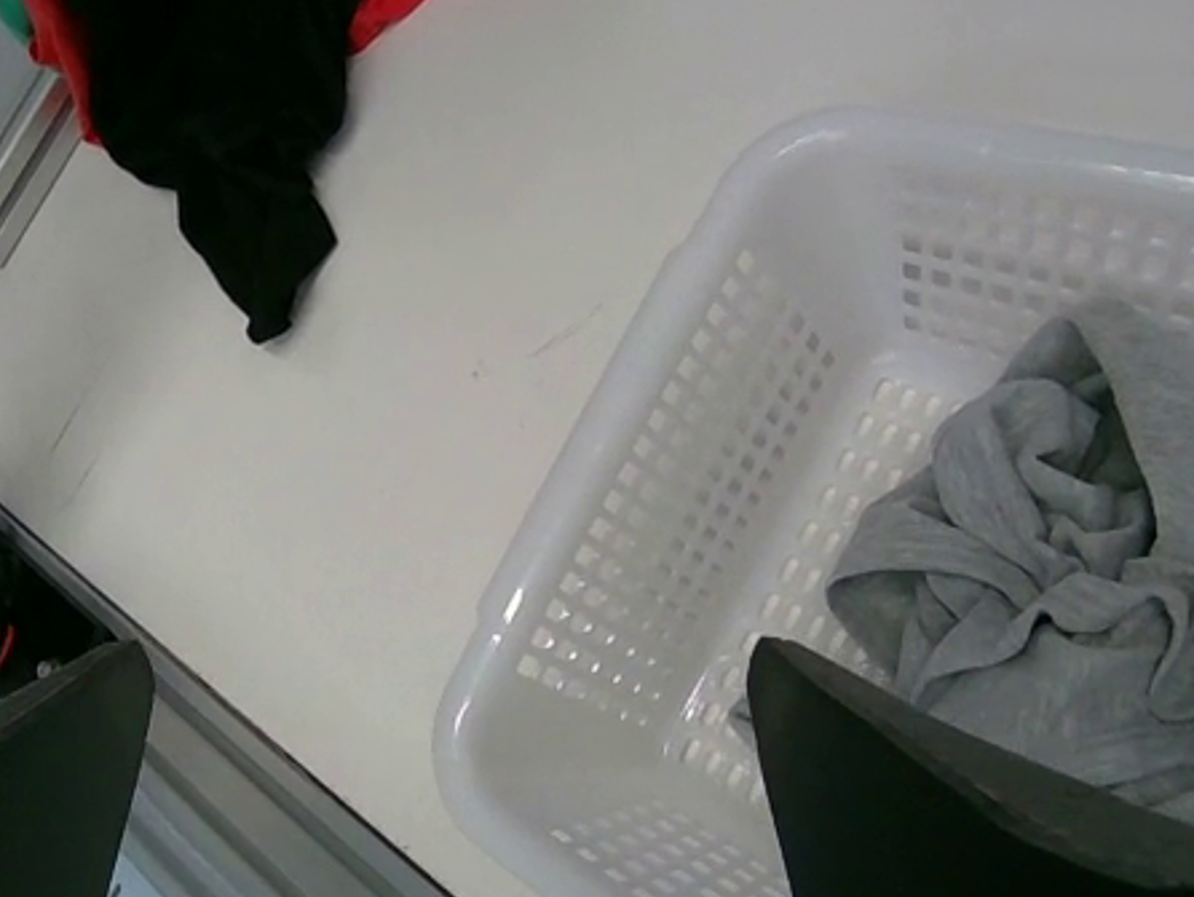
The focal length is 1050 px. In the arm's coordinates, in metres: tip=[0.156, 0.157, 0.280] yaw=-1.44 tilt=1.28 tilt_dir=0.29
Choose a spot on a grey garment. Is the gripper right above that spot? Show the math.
Grey garment: at (1096, 558)
Where the gripper would land: (811, 826)
Gap right in the picture ~ 0.099 m
Gap up in the picture ~ 0.061 m
Picture right, in the arm's axes = (cos(yaw), sin(yaw)) = (cos(-1.44), sin(-1.44)) = (0.130, -0.991)
Picture up, in the arm's axes = (-sin(yaw), cos(yaw)) = (0.991, 0.130)
Move = gap right * picture right + gap up * picture up = 0.099 * (0.130, -0.991) + 0.061 * (0.991, 0.130) = (0.073, -0.090) m
Target = tip + move = (0.156, 0.157) + (0.073, -0.090) = (0.229, 0.067) m
Distance to move = sqrt(0.073**2 + (-0.090)**2) = 0.116 m
Lined up (within 0.02 m)? 0.116 >= 0.02, so no
